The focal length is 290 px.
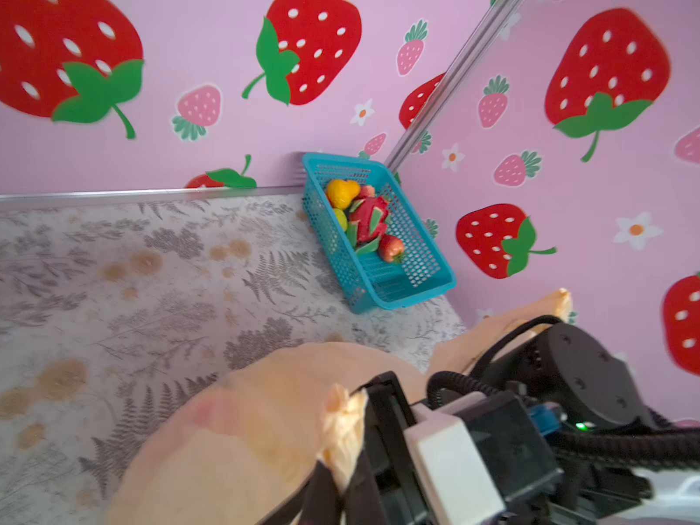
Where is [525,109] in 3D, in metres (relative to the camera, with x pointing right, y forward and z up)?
(0.370, 0.644, 0.302)

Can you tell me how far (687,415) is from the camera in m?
0.54

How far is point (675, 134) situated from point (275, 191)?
725mm

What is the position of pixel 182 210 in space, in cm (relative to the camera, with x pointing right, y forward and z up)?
(-30.1, 52.2, 8.6)

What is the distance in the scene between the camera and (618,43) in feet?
1.75

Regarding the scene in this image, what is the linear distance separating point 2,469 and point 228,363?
0.749 feet

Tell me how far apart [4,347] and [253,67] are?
466 millimetres

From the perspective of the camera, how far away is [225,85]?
0.46 metres

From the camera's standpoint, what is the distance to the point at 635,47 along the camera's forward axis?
0.52 meters

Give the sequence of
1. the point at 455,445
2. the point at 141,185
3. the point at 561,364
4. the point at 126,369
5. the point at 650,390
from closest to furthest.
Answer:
the point at 455,445
the point at 561,364
the point at 126,369
the point at 141,185
the point at 650,390

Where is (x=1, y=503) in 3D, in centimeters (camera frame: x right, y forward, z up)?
(-32.8, 25.6, -21.1)

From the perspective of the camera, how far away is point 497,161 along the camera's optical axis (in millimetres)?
700

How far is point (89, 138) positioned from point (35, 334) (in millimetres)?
257

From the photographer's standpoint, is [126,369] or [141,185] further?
[141,185]

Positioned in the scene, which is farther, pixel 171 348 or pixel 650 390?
pixel 650 390

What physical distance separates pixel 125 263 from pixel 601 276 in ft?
2.79

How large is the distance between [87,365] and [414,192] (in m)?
0.79

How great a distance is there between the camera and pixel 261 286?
0.52 metres

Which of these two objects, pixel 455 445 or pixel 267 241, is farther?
pixel 267 241

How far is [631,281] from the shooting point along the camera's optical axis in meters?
0.57

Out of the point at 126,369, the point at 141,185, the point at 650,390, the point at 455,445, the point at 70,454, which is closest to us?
the point at 455,445

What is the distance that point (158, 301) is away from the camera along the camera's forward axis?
421mm

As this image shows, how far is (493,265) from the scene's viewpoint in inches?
29.29
